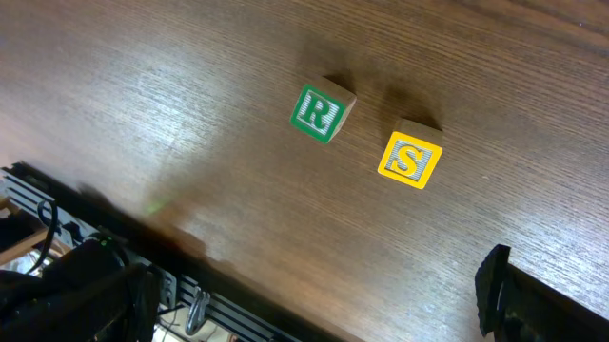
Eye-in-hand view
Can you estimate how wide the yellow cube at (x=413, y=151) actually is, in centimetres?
3.0
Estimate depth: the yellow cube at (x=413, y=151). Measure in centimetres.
18.5
